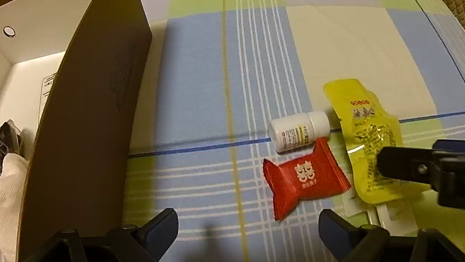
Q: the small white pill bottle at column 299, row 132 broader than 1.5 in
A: no
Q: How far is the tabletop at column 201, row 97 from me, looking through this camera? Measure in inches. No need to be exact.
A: 10 in
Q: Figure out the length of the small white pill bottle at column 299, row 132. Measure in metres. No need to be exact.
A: 0.05 m
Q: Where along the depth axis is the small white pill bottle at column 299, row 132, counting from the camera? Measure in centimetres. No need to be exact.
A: 21 cm
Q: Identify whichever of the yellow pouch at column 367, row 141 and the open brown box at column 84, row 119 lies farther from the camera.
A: the yellow pouch
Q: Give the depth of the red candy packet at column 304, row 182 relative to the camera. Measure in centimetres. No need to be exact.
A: 20 cm
